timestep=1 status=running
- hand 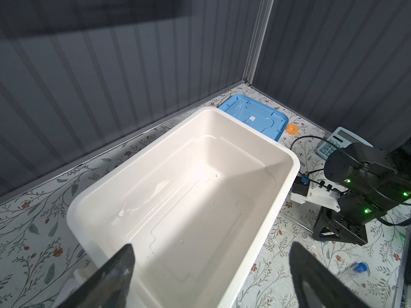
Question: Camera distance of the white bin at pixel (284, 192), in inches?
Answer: Relative to the camera, the white bin at pixel (284, 192) sits at a depth of 10.8in.

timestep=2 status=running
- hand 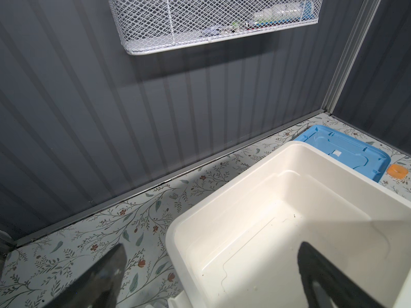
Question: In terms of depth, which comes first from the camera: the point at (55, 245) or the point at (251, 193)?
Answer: Between the point at (55, 245) and the point at (251, 193), the lens is nearest to the point at (251, 193).

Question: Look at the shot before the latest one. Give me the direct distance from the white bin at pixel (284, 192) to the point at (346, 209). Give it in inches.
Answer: Going straight from the white bin at pixel (284, 192) to the point at (346, 209) covers 5.9in.

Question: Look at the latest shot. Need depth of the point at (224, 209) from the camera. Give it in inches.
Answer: The estimated depth of the point at (224, 209) from the camera is 12.3in.

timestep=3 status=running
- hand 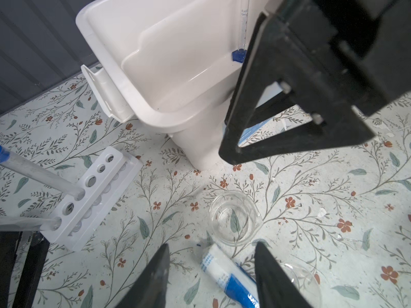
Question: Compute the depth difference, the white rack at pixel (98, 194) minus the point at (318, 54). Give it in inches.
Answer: The additional distance from the camera to the white rack at pixel (98, 194), beyond the point at (318, 54), is 8.0in.

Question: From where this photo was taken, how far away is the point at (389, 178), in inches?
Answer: The point at (389, 178) is at a depth of 9.8in.

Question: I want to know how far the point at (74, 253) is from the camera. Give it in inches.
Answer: In camera coordinates, the point at (74, 253) has a depth of 10.8in.

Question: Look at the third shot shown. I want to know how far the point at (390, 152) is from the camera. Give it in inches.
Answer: As far as I can tell, the point at (390, 152) is 10.4in from the camera.

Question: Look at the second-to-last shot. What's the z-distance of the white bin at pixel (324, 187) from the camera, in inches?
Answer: The estimated depth of the white bin at pixel (324, 187) from the camera is 13.5in.

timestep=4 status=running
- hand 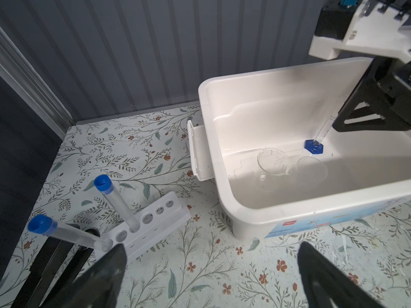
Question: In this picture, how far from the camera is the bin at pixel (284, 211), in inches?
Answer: The depth of the bin at pixel (284, 211) is 6.0in.

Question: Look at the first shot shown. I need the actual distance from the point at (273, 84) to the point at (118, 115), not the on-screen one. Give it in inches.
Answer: Taking depth into account, the point at (273, 84) and the point at (118, 115) are 26.7in apart.

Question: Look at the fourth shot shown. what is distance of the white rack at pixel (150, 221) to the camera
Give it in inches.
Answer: Looking through the camera, the white rack at pixel (150, 221) is about 11.2in away.

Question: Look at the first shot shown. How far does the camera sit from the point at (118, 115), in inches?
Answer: The distance between the lens and the point at (118, 115) is 20.9in.

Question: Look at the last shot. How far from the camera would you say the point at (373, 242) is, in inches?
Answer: The point at (373, 242) lies at roughly 11.0in from the camera.

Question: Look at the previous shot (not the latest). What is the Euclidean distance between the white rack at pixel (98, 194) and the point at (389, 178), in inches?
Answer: From the white rack at pixel (98, 194) to the point at (389, 178) it is 17.2in.

